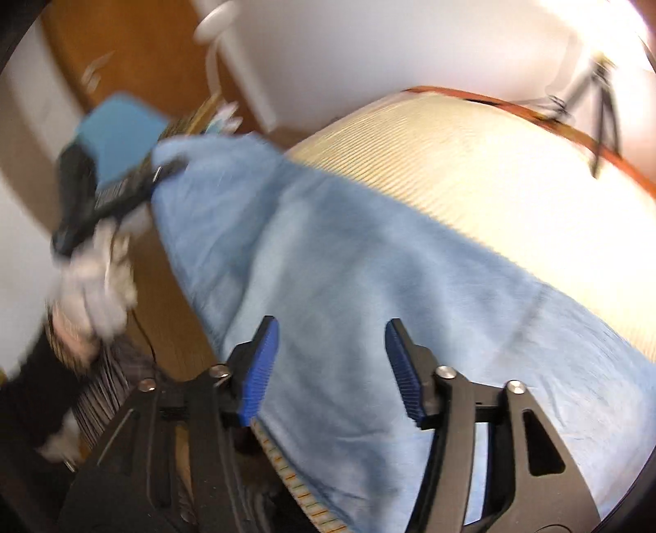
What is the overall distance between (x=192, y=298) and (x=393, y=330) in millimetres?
222

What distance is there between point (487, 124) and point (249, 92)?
123.6 cm

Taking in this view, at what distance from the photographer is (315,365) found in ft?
0.54

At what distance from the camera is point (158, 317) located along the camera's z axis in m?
0.92

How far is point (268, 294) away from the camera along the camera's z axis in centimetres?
21.3

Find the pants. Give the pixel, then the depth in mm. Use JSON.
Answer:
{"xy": [349, 266], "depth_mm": 204}

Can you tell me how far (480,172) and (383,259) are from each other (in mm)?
172

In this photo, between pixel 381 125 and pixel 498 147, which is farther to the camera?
pixel 381 125

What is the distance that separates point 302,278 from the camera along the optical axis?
0.21 m

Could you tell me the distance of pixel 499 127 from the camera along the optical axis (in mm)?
282

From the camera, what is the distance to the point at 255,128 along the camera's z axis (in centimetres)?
128.4

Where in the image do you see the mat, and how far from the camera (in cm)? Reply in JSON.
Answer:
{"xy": [472, 163], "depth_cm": 25.1}

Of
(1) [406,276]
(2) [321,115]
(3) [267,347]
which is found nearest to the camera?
(3) [267,347]

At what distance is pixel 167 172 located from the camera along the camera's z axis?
215mm

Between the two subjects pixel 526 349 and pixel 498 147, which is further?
pixel 498 147

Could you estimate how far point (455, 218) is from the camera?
213 millimetres

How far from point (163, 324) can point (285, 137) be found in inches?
43.83

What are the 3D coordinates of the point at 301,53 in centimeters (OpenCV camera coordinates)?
(-9.3, -74.7, 68.4)

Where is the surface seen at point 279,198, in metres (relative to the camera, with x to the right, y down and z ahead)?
(-0.057, -0.072, 0.290)
